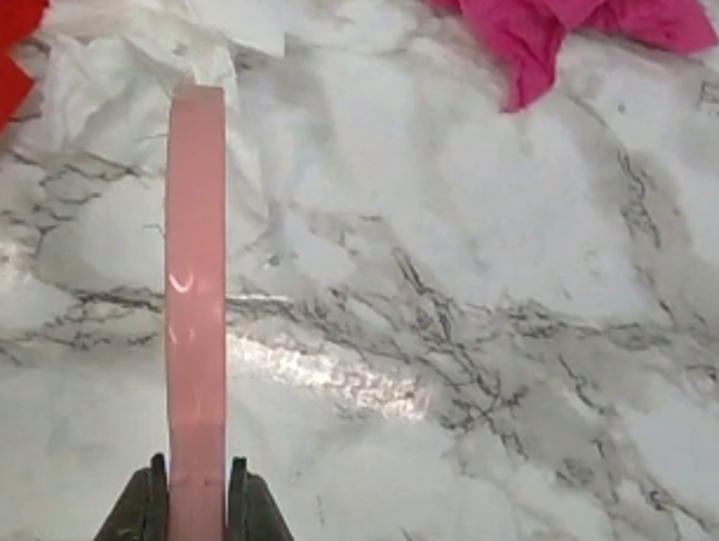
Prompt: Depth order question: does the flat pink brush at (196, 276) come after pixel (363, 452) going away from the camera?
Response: No.

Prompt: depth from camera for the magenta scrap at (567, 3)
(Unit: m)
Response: 0.379 m.

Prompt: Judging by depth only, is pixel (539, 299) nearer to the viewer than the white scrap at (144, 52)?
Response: No.

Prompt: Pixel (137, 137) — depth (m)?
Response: 0.349 m.

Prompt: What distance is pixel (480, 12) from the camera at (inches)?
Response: 14.8 in.

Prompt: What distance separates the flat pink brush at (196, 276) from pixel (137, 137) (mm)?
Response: 217 mm.

